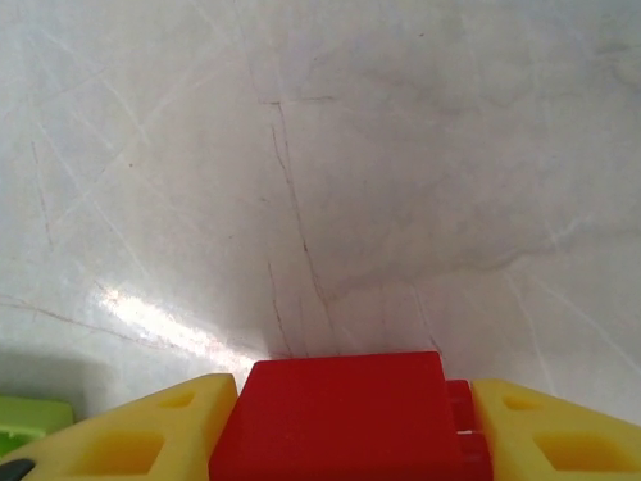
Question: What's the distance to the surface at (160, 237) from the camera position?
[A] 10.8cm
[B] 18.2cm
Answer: [A]

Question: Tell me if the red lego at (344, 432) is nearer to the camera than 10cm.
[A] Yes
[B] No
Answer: [A]

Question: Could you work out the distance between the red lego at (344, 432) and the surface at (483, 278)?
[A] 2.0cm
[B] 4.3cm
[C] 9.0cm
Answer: [B]

